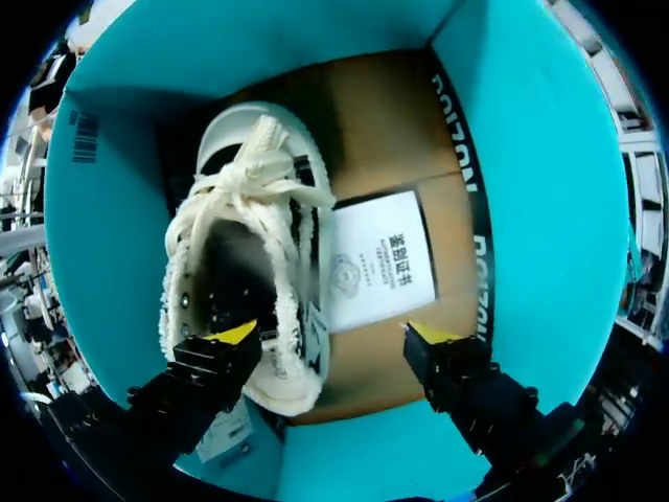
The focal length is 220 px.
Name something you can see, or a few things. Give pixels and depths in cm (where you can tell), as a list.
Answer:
- white printed card (382, 261): 18.9 cm
- cream shoe (251, 261)

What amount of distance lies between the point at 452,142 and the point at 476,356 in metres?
0.178

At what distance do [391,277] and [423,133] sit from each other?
5.26 inches

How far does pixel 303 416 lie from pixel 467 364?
24.3cm

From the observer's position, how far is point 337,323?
200 millimetres

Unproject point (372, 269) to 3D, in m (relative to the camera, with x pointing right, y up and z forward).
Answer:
(0.033, -0.018, 0.191)

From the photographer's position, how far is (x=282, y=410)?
0.140 meters

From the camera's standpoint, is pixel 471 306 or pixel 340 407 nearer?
pixel 471 306

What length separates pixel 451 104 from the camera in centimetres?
14.3

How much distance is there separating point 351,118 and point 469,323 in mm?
235

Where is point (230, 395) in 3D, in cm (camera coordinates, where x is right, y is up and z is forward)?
(-3.9, -5.5, 6.3)

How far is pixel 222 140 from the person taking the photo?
0.118 metres

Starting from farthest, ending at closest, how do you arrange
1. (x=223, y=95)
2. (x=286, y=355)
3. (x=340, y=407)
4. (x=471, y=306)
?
(x=340, y=407), (x=471, y=306), (x=223, y=95), (x=286, y=355)

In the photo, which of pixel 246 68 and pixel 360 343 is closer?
pixel 246 68

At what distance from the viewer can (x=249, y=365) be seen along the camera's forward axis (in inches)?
3.31

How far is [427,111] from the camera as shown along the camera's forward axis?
162mm

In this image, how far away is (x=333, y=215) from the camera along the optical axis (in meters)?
0.183

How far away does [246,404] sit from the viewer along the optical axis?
15.8 cm
